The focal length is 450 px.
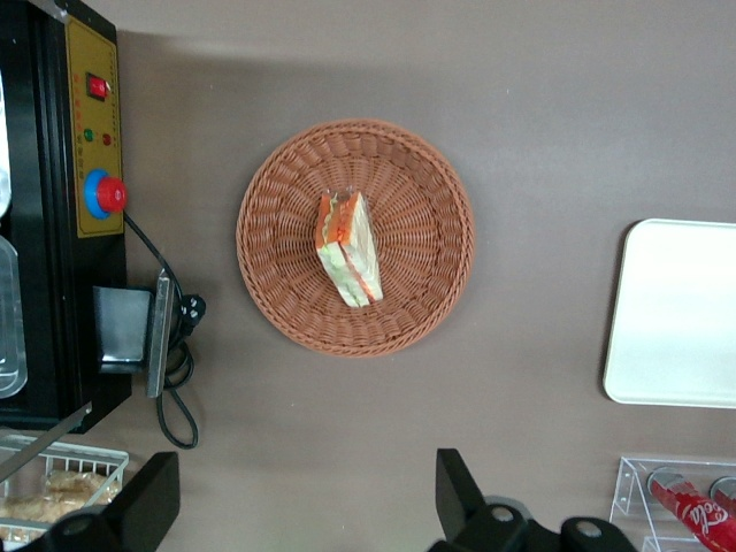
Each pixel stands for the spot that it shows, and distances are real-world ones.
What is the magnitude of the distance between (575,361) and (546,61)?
0.409 metres

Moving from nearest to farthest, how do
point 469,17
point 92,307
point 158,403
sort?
point 92,307
point 469,17
point 158,403

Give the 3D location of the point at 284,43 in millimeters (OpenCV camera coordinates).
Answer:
(-109, -301, 560)

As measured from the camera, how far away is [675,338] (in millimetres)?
629

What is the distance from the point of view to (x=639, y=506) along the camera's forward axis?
67.5 cm

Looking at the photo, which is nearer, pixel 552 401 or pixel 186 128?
pixel 186 128

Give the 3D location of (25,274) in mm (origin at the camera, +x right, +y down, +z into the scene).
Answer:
(-363, -8, 466)

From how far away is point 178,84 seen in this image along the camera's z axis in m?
0.564

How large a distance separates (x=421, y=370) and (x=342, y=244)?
9.81 inches

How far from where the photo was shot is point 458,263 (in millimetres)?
562

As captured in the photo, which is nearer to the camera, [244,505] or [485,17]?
[485,17]

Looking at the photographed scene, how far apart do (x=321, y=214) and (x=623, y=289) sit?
1.402 ft

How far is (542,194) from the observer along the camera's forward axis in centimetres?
59.7

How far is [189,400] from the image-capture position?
0.633 metres

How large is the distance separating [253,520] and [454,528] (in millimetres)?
653

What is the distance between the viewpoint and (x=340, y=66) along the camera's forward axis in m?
0.566

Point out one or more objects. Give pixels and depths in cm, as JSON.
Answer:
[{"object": "sandwich", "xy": [349, 248], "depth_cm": 48.1}, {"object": "basket", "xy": [276, 265], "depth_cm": 58.8}, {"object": "black control box", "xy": [69, 219], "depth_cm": 47.2}]

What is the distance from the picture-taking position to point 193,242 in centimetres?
59.6
